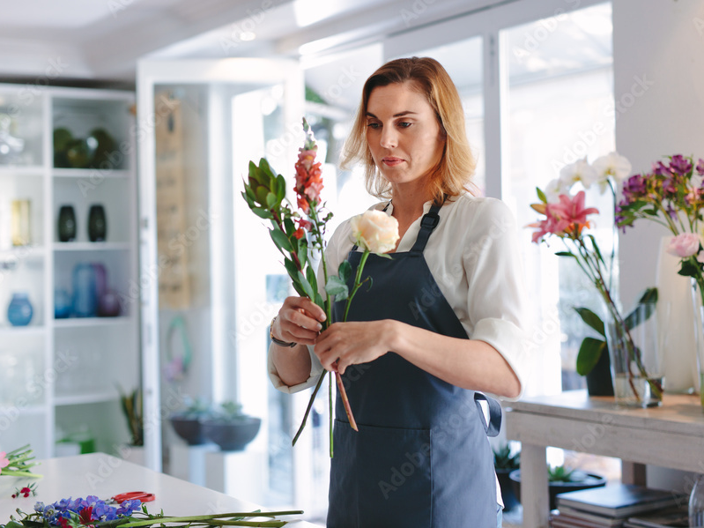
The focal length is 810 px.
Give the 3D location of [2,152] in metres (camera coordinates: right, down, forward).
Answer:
(-2.09, -0.67, 4.83)

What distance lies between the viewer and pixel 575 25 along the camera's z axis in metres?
3.28

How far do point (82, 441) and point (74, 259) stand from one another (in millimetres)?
1141

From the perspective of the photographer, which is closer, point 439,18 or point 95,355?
point 439,18

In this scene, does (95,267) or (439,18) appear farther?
(95,267)

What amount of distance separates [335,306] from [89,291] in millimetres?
3767

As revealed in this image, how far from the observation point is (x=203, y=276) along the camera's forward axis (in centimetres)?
452

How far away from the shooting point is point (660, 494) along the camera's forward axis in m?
2.35

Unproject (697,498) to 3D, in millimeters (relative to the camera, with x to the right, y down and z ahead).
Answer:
(896, 608, 2081)

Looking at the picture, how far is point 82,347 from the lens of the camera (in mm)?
5159

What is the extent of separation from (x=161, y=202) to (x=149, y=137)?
1.18 feet

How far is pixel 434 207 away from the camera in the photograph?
1625 millimetres

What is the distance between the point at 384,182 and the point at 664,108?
4.34ft

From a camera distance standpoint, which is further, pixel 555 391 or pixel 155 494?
pixel 555 391

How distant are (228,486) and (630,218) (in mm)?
2875

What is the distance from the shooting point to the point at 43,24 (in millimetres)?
4302

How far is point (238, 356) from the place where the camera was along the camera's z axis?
4479mm

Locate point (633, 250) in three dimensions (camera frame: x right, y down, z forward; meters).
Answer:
(0.96, -0.05, 2.75)

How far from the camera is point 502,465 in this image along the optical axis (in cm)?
321

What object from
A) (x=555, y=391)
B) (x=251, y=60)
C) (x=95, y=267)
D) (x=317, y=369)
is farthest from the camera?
(x=95, y=267)

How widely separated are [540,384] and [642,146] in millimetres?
1092

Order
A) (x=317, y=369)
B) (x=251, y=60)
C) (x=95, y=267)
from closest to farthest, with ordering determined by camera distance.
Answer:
(x=317, y=369), (x=251, y=60), (x=95, y=267)

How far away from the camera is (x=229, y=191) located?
14.9 feet
